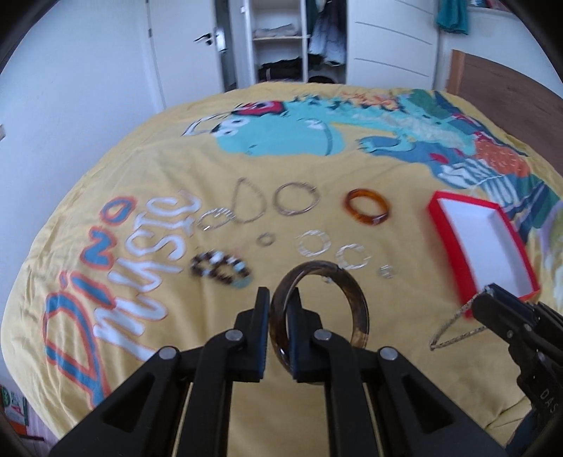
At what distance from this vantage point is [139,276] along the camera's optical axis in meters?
0.241

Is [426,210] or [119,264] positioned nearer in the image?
[119,264]

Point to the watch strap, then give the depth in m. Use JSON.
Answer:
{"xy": [454, 327], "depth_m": 0.178}

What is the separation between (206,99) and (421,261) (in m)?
1.156

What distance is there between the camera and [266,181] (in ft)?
1.217

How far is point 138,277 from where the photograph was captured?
0.240m

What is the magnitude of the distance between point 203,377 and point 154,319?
194 mm

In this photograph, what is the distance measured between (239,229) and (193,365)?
0.245m

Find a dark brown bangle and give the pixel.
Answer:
[359,309]

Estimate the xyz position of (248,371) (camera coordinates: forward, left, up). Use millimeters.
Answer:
(67, 11, -48)

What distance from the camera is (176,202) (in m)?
0.341

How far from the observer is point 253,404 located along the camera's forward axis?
0.151 meters

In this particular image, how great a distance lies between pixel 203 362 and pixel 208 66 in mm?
1960

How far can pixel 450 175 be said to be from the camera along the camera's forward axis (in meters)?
0.373

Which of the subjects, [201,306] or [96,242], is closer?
[201,306]

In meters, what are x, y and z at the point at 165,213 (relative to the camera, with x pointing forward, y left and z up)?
(0.325, 0.189, 0.039)

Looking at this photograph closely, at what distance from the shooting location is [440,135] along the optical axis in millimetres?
533

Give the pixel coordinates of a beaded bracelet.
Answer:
(222,269)

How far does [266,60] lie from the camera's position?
1350 mm

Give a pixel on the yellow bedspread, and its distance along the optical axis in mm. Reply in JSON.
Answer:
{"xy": [193, 319], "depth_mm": 208}

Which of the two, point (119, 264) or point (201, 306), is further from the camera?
point (119, 264)
